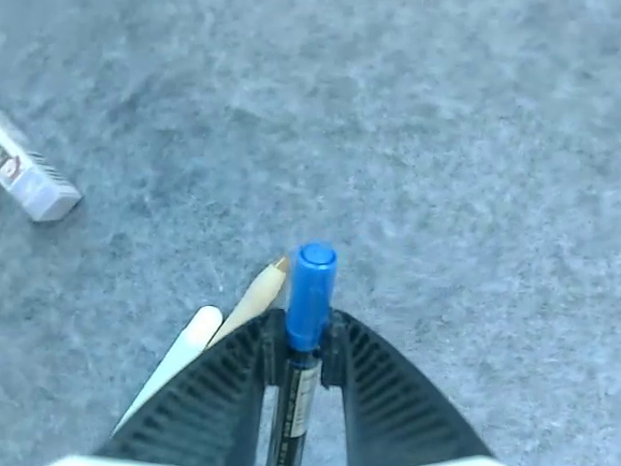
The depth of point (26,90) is 8.5 in.
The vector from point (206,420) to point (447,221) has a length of 4.9 in.
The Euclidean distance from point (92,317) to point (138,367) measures 1.2 in.
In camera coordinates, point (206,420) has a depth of 3.5 in.
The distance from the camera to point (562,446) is 7.1 in.
